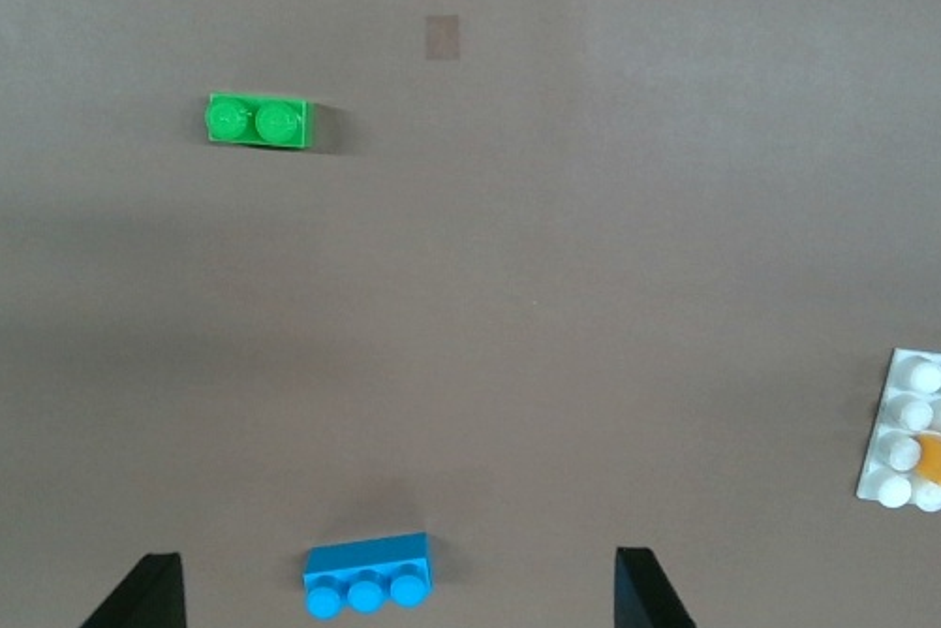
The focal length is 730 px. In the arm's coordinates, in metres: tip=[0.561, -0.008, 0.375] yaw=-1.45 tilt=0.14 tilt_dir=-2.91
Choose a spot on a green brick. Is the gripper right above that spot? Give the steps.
Green brick: pixel (241, 119)
Going straight down, the gripper lands at: (426, 258)
Offset right in the picture ≈ -0.114 m
Offset up in the picture ≈ 0.103 m
Picture right, in the arm's axes = (cos(yaw), sin(yaw)) = (cos(-1.45), sin(-1.45)) = (0.121, -0.993)
Picture up, in the arm's axes = (-sin(yaw), cos(yaw)) = (0.993, 0.121)
Move = offset right × picture right + offset up × picture up = -0.114 × (0.121, -0.993) + 0.103 × (0.993, 0.121) = (0.088, 0.126) m
Target = tip + move = (0.561, -0.008) + (0.088, 0.126) = (0.649, 0.118) m
Length of the move = √(0.088² + 0.126²) = 0.154 m
Lined up (within 0.02 m)? 0.154 ≥ 0.02, so no
